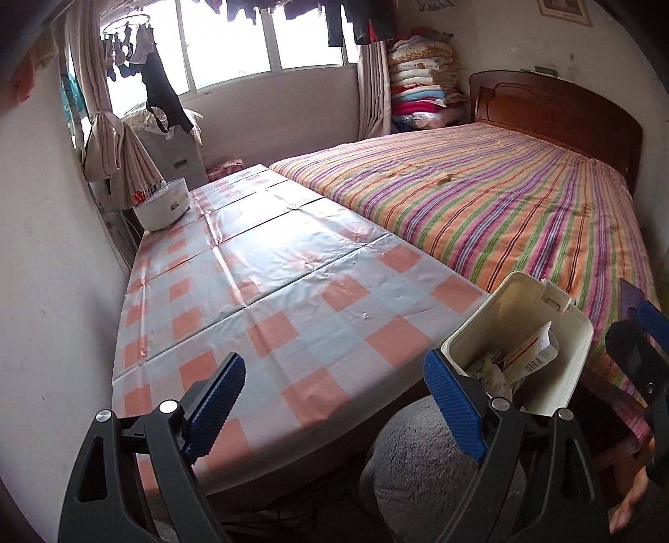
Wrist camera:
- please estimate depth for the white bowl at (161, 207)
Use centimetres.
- approx. 64.3 cm
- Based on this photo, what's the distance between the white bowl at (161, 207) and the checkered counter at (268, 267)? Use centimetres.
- approx. 52.0 cm
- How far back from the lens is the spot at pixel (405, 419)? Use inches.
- approx. 7.8 in
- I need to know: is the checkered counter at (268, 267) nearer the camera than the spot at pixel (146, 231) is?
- yes
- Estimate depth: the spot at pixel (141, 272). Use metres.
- approx. 0.509 m
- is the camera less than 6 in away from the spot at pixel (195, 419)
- yes
